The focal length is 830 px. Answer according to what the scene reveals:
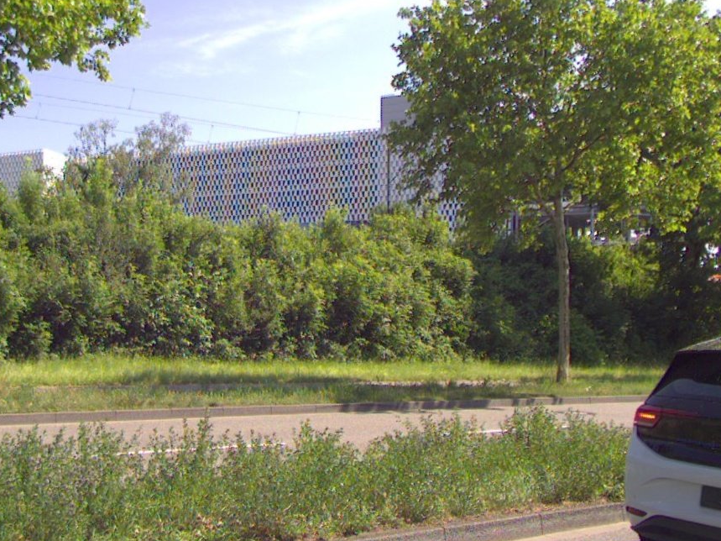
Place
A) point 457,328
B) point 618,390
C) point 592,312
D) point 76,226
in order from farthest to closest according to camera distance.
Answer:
point 592,312 → point 457,328 → point 76,226 → point 618,390

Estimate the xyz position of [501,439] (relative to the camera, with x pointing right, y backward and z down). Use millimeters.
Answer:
(1183, -7450, 1415)

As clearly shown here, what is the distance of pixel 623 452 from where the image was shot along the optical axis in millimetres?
5072

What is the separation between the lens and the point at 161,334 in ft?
87.6

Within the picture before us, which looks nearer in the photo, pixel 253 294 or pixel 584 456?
pixel 584 456

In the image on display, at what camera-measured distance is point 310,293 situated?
30.7 m

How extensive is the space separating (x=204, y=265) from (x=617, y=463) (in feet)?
85.5

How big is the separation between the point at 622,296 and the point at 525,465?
43.8 metres

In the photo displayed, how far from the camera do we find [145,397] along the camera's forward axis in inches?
522

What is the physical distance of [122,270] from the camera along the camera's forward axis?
97.4ft

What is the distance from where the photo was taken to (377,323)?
3219 cm

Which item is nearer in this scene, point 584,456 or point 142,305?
point 584,456

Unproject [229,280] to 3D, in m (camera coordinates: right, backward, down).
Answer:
(-4.74, -29.60, 0.32)

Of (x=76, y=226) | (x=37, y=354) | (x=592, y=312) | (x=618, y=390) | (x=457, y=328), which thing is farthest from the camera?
(x=592, y=312)

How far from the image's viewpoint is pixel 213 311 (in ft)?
95.3

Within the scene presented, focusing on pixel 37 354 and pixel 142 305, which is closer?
pixel 37 354

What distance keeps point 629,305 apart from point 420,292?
1657cm

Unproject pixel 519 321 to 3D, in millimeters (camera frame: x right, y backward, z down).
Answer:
(7268, -40983, 2339)

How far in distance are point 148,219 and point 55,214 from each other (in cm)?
354

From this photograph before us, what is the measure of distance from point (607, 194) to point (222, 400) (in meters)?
13.7

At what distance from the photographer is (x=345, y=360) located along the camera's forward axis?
1138 inches

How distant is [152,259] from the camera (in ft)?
104

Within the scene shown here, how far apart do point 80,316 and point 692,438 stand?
76.4ft
